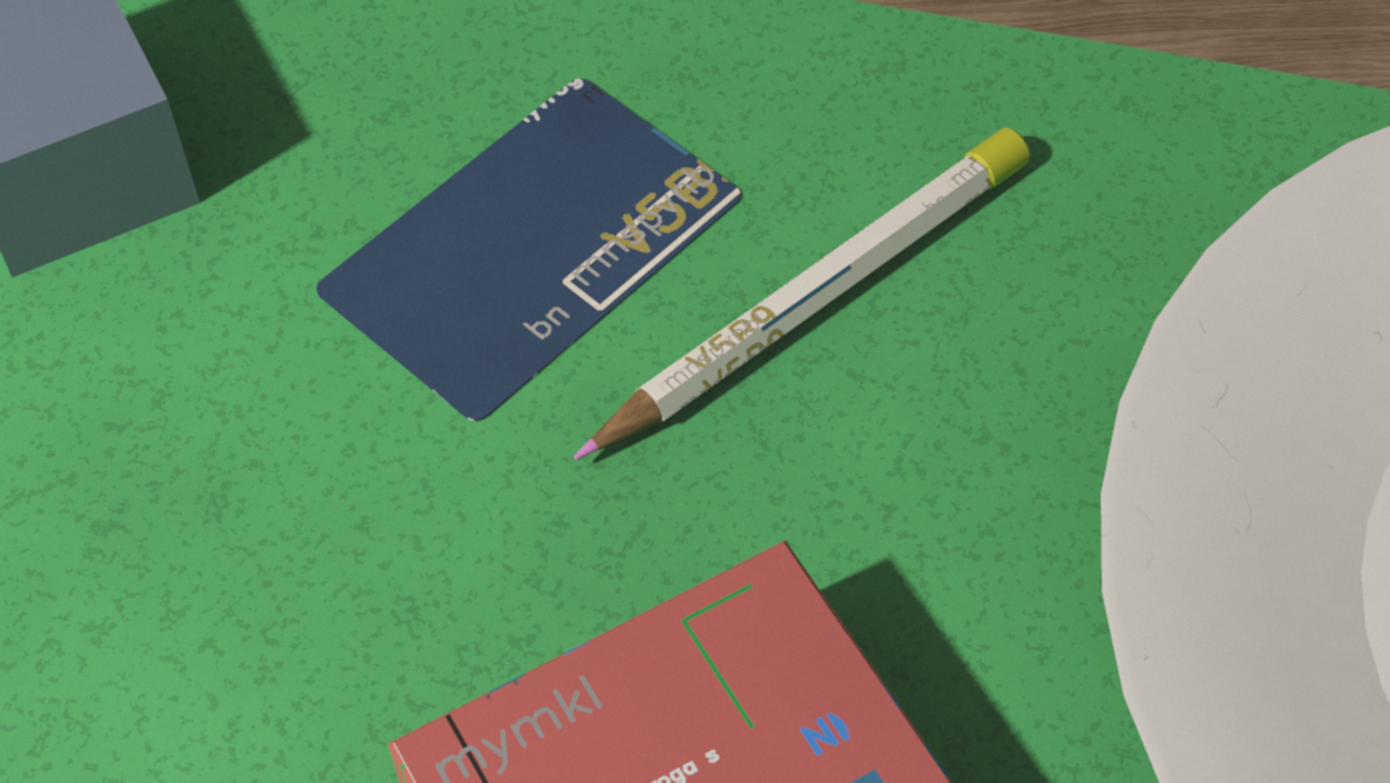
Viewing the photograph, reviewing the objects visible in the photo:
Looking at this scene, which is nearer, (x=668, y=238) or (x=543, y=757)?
(x=543, y=757)

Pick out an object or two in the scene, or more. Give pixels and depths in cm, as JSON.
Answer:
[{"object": "card", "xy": [527, 247], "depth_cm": 53.1}]

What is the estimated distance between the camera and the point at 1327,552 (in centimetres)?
47.6

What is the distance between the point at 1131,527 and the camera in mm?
465

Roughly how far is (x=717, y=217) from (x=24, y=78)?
0.515 ft

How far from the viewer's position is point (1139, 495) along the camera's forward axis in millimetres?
470

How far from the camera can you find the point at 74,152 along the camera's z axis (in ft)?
1.672

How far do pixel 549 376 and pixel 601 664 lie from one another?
0.091 meters

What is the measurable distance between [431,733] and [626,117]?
0.177 metres

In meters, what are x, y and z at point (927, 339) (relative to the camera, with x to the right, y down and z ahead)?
(0.051, -0.011, 0.516)

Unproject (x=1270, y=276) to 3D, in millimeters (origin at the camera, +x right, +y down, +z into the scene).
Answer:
(123, -25, 502)

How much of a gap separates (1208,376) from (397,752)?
0.185 meters

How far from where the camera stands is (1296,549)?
0.474 metres

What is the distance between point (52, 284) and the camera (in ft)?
1.735

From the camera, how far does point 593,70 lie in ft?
1.842

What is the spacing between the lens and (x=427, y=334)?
51.8cm

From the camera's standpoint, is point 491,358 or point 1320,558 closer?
point 1320,558
